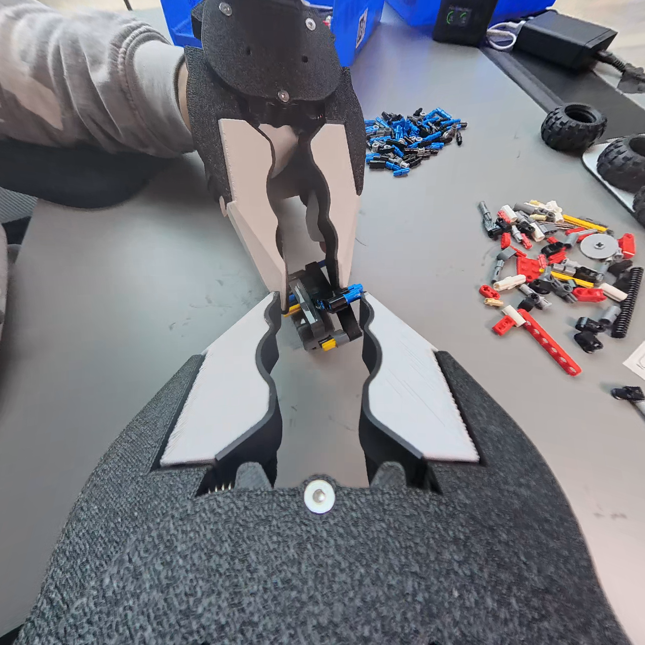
For the power adapter at (565, 38) and the assembly at (314, 314), how much farther from the camera is the first in meters?
0.203 m
Which is the more distant of the surface at (5, 252) and the surface at (272, 480)?
the surface at (5, 252)
Which has the larger distance to the camera, the surface at (335, 318) or the surface at (624, 37)?
the surface at (624, 37)
In this picture, how far from the camera is the surface at (13, 494) in meters?
0.161 m
What's the depth of the surface at (292, 42) in this frame in meters?
0.144 m
For this image, determine the depth of the surface at (302, 113). Measure in meters.
0.155 m
